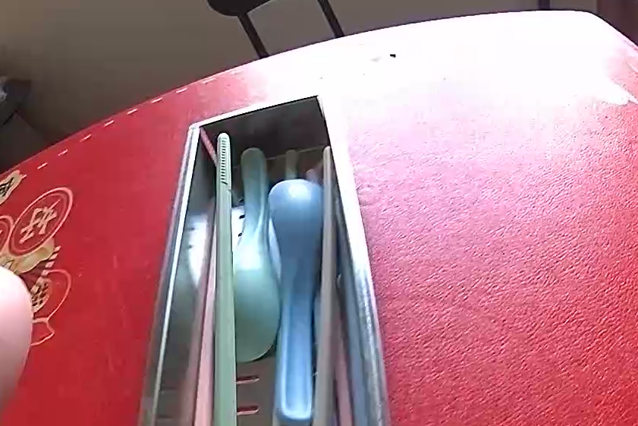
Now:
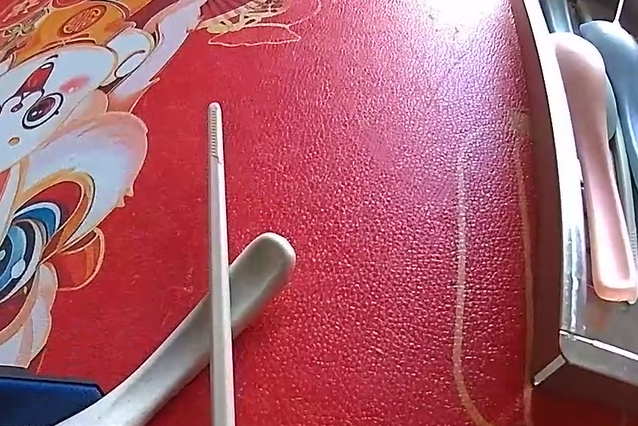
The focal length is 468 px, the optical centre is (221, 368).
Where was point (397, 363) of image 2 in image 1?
out of view
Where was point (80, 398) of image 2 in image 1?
out of view
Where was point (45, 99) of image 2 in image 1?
out of view
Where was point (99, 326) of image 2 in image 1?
out of view
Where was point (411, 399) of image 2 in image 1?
out of view
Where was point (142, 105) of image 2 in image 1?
out of view
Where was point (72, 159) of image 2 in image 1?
out of view
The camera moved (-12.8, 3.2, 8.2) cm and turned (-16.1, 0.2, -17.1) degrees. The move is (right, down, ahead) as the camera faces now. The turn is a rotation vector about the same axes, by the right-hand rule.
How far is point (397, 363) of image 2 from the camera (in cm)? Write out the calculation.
Match in image 1: out of view, so can't triangulate
Depth: about 13.3 cm
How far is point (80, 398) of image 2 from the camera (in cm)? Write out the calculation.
Match in image 1: out of view, so can't triangulate
Depth: about 14.4 cm
